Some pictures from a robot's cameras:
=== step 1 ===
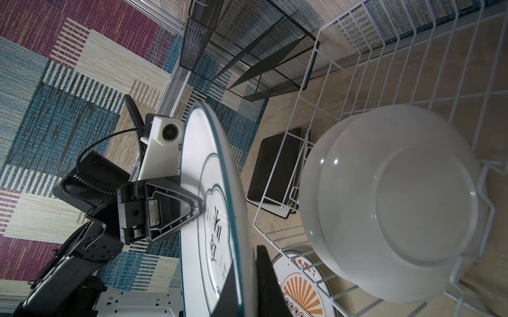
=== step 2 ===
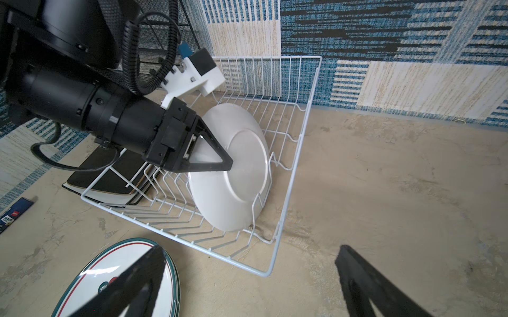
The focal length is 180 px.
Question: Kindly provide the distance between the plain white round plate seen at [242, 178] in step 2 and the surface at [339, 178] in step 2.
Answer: 0.211m

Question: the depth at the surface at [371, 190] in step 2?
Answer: 0.339m

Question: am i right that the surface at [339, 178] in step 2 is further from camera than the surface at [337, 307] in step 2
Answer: Yes

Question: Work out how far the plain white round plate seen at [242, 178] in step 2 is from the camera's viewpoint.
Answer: 0.275m

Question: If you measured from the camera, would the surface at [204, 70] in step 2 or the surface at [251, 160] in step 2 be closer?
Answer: The surface at [204, 70] in step 2

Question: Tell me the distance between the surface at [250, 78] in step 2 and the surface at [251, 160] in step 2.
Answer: 0.348m

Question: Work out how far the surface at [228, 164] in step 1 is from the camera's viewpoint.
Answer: 0.070m

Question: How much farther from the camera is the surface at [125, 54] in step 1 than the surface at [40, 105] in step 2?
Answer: 0.480m

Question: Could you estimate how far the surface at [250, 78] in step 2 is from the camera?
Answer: 0.554m

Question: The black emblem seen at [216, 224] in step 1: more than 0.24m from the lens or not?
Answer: No

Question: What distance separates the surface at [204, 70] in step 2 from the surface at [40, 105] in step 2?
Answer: 0.150m

